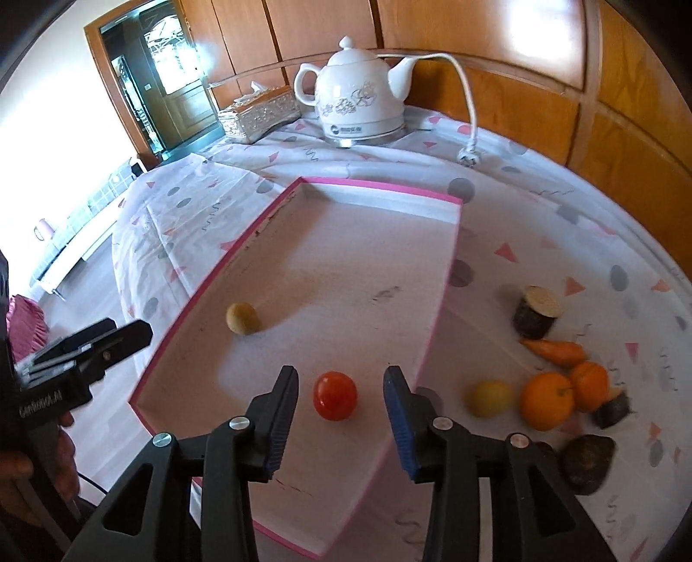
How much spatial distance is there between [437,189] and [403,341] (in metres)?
0.19

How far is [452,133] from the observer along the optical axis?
13.99 inches

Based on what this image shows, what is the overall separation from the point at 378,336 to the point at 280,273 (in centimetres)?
11.1

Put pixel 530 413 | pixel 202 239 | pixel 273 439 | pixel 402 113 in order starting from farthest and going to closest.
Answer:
pixel 402 113 → pixel 202 239 → pixel 530 413 → pixel 273 439

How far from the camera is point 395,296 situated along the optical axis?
0.21 metres

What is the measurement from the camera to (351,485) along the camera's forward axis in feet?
0.45

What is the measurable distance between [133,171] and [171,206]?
189.7 centimetres

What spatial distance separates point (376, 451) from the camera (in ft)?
0.48

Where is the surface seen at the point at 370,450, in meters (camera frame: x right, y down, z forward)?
(0.019, 0.093, 0.147)

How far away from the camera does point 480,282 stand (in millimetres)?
207

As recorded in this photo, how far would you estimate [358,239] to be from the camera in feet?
0.83

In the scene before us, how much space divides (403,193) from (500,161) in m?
0.22

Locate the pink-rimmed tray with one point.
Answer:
[433,311]

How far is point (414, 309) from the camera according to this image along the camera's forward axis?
19.9 centimetres

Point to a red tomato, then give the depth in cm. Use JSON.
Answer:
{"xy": [335, 396], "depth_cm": 14.7}

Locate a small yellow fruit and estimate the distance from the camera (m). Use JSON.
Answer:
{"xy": [242, 318], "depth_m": 0.196}

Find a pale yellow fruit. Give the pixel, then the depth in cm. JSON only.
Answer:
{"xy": [491, 398], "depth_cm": 14.0}

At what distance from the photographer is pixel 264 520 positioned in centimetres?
12.8

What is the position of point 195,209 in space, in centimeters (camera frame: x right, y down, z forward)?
(-23.7, -15.1, 37.1)

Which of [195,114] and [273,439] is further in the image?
[195,114]

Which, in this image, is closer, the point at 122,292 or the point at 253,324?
the point at 253,324

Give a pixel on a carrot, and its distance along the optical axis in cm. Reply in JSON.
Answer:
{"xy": [558, 350], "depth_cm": 15.2}
